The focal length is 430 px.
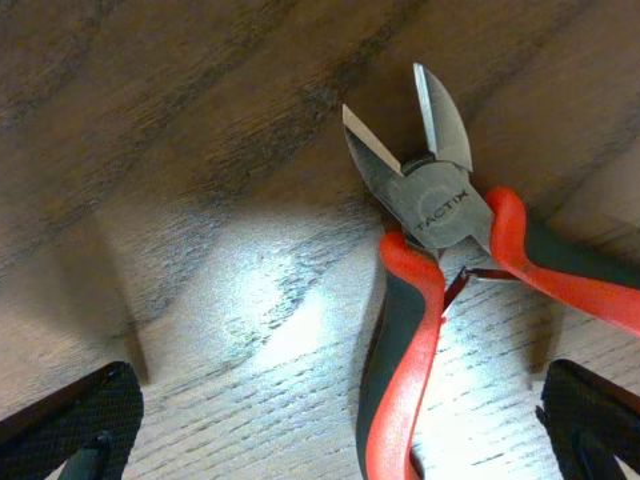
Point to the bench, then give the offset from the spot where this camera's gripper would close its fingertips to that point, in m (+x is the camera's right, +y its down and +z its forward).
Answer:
[70,147], offset (-0.047, -0.051, -0.017)

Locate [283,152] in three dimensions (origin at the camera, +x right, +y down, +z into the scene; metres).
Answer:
(-0.006, -0.016, 0.077)

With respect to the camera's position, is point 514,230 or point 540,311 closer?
point 514,230

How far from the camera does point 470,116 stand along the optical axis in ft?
0.24

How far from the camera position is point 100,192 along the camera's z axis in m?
0.08

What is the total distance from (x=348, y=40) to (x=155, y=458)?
0.11m

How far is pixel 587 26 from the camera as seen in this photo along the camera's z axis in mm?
67

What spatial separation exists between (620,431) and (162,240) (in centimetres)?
8.8

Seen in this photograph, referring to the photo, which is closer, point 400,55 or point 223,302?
point 400,55

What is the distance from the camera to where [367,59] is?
70 millimetres

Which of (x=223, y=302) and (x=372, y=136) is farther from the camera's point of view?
(x=223, y=302)

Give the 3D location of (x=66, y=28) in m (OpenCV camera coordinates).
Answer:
(-0.040, -0.034, 0.070)

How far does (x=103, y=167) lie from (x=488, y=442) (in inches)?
4.25

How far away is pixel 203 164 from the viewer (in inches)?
3.09

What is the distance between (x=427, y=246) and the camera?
73 millimetres

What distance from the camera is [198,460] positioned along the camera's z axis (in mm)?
113

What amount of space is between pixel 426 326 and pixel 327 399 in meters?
0.04

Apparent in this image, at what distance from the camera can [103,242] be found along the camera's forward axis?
86mm
